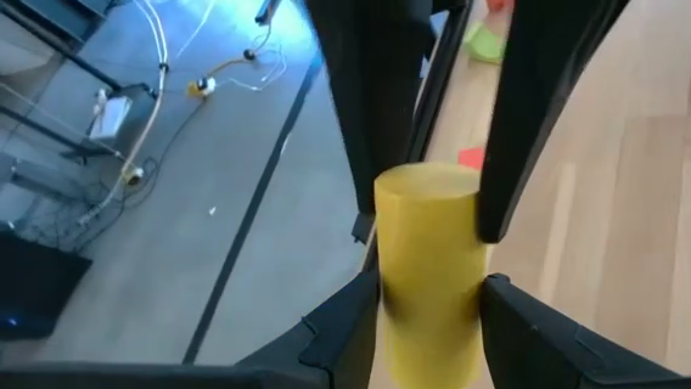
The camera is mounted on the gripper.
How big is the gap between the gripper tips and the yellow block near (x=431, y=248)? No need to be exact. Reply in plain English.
The distance separating the yellow block near (x=431, y=248) from the fingertips is 2 centimeters.

